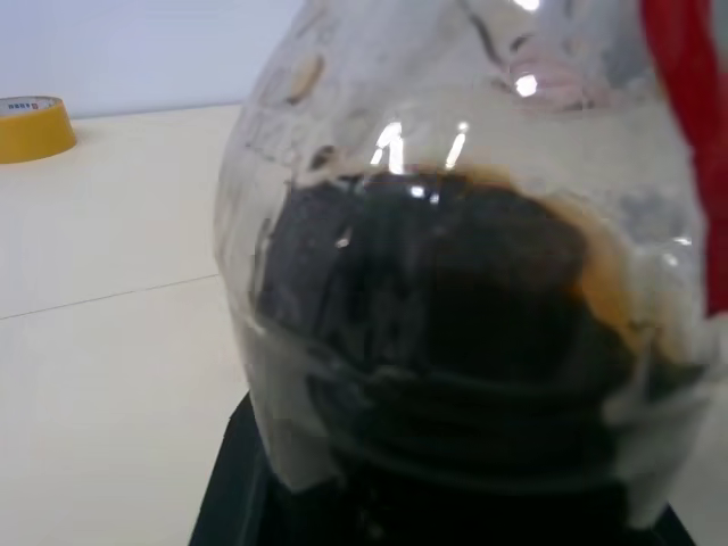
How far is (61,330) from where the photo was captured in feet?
0.674

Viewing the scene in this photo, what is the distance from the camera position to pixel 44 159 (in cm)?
41.3

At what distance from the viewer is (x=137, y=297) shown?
0.733 feet

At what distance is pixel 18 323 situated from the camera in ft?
0.690

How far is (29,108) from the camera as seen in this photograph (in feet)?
1.483

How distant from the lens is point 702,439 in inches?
4.61

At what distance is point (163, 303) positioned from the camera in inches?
8.64

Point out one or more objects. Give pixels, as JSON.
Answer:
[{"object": "bottle", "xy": [455, 341]}, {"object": "dark drink", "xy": [455, 272]}]
